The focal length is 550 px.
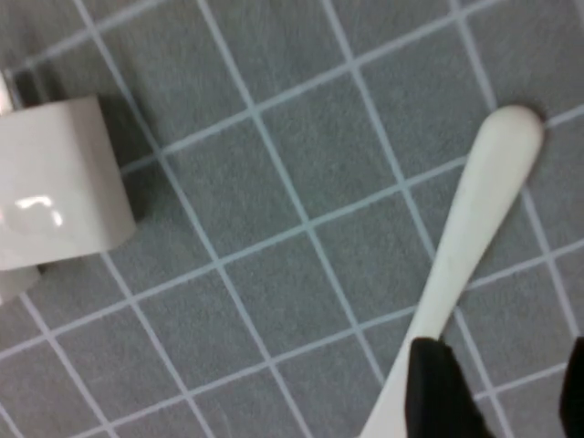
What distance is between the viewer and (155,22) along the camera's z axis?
0.637 ft

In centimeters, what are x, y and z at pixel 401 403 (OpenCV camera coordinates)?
(4.7, 7.0, 22.8)

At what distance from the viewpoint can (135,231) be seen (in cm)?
19.7

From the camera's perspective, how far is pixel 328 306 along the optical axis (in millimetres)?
219

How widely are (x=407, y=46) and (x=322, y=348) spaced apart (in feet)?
0.393

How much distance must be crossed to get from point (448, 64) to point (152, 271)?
5.31 inches

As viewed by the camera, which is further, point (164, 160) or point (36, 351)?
point (36, 351)

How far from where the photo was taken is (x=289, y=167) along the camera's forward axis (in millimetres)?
205

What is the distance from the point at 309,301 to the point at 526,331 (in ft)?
0.284

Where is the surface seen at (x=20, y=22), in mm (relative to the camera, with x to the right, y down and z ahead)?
(-94, -75, 196)

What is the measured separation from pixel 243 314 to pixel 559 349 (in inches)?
5.02

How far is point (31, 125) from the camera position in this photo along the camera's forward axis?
0.167 meters

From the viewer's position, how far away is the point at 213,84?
0.650ft

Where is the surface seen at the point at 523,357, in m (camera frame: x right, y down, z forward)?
(0.095, 0.050, 0.222)

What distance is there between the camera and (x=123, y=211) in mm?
187

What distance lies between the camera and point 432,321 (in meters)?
0.219

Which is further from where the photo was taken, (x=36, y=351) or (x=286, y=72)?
(x=36, y=351)

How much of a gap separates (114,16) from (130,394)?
0.150 m

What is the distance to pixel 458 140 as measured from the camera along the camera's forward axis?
0.658ft

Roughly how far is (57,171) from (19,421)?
0.424ft
